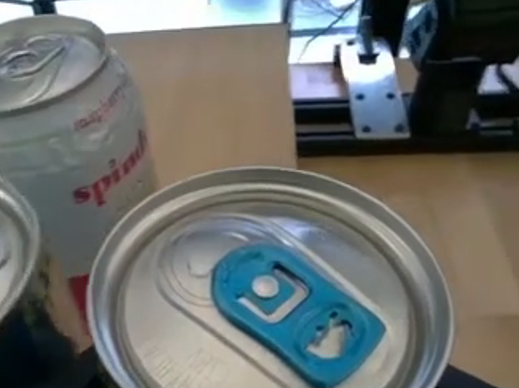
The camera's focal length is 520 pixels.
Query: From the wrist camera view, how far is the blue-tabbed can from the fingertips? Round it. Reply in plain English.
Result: The blue-tabbed can is located 3 centimeters from the end effector's fingertips.
